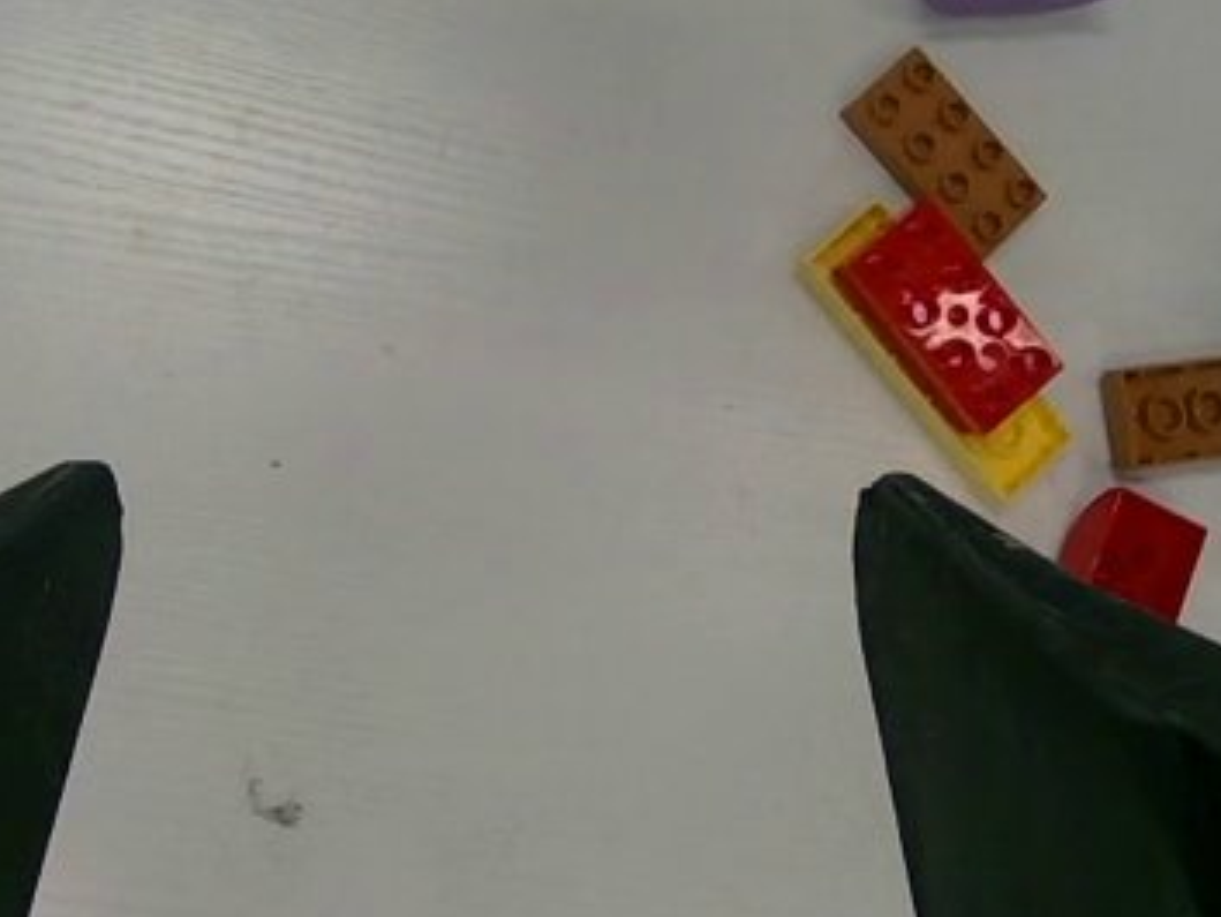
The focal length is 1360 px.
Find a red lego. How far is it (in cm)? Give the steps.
Location: (928, 295)
Opposite edges: (881, 237), (1019, 406)
Apparent size = √((1019 - 881)² + (406 - 237)²) = 218 px
Physical size ≈ 6.3 cm
Depth = focal length · physical size / apparent size = 1360 · 6.3 / 218 = 39.3 cm
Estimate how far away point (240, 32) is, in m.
0.391
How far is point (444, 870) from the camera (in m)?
0.371
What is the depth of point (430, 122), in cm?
39.7
